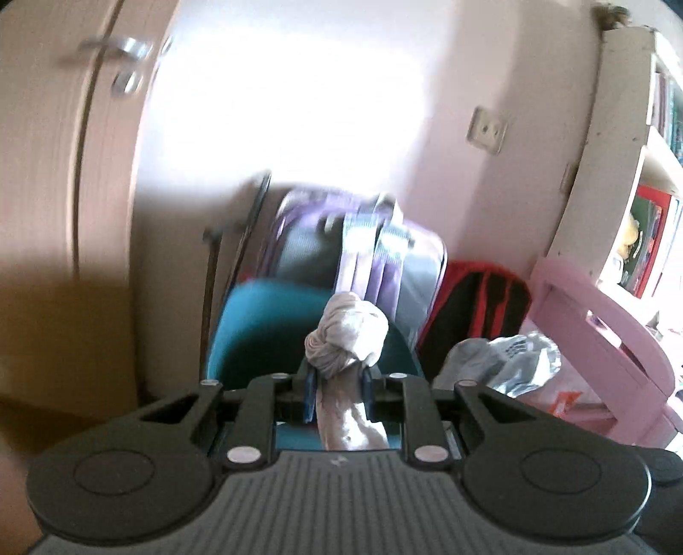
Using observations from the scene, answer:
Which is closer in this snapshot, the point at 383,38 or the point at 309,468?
the point at 309,468

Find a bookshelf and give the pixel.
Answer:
(640, 170)

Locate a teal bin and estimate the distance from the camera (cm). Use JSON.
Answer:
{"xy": [265, 328], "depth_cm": 42.7}

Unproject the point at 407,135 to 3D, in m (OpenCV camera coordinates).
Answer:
(0.137, -0.299, 0.582)

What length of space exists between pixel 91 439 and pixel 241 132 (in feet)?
2.052

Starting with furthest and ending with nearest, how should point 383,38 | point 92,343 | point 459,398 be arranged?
point 92,343, point 383,38, point 459,398

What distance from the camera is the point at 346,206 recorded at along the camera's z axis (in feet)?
1.463

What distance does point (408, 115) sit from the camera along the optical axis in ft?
1.857

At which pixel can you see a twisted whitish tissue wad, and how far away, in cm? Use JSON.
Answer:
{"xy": [348, 337], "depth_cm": 11.7}

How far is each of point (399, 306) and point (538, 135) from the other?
0.534 meters

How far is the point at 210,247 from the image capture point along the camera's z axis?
22.51 inches

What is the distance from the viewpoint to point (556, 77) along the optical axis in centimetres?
52.0

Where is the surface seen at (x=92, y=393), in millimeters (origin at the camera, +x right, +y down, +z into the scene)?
(-702, 313, 674)

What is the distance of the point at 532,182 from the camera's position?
2.055 feet

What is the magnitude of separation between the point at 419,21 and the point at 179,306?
0.842 metres

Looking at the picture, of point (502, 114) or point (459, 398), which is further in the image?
point (502, 114)

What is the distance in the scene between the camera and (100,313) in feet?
1.907

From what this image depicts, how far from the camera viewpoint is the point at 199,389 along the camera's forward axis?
0.286 ft

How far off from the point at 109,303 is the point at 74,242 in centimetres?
16.0

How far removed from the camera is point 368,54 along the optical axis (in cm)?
51.1
